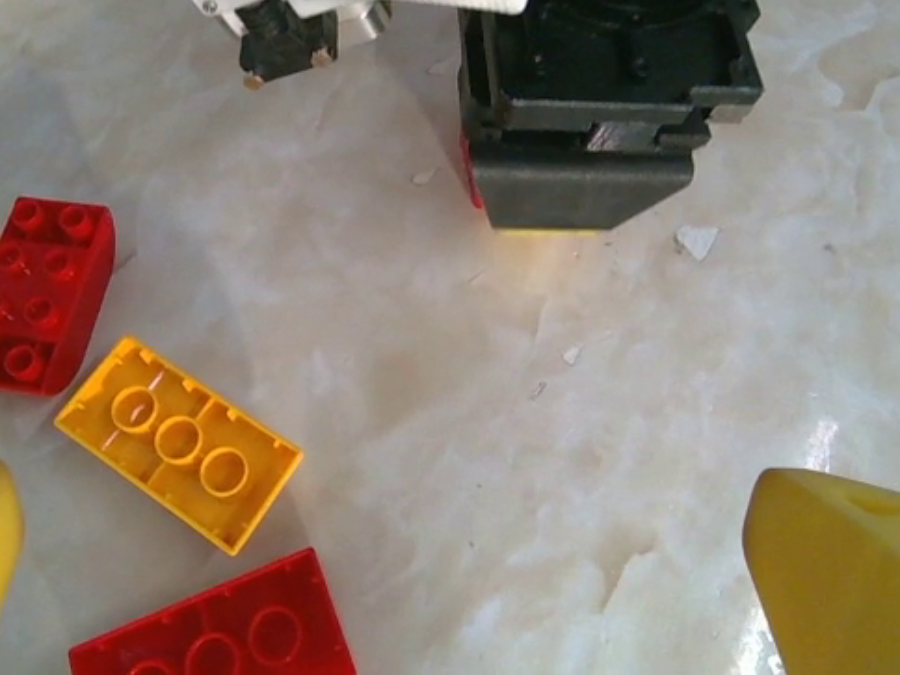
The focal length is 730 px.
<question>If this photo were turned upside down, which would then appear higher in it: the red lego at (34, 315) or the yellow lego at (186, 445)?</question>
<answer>the yellow lego</answer>
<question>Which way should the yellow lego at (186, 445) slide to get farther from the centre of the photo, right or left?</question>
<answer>left</answer>
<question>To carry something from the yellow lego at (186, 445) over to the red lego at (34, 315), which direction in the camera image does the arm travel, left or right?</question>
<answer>left</answer>
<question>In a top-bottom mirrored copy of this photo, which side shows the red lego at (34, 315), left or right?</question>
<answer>left</answer>
